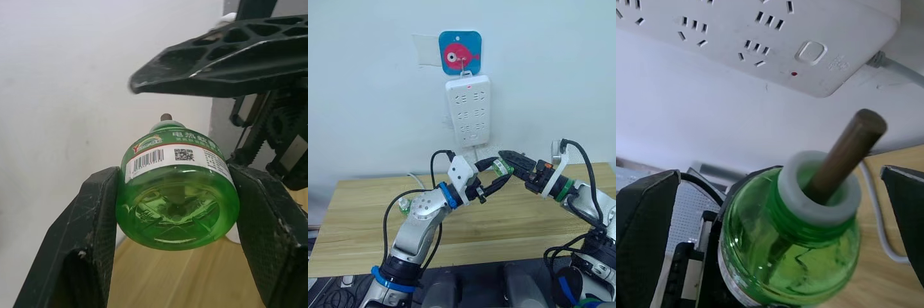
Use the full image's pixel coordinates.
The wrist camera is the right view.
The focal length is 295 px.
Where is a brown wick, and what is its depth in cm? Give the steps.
Location: (846, 155)
Opposite edges: (812, 200), (877, 114)
Size in pixels = sqrt((877 - 812)^2 + (200 - 114)^2) = 108 px
Real size ≈ 2.7 cm
Distance from the camera = focal length * real size / size in pixels = 295 * 2.7 / 108 = 7.4 cm
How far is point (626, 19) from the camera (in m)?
0.19
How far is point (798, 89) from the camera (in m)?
0.23
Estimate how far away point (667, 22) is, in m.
0.18
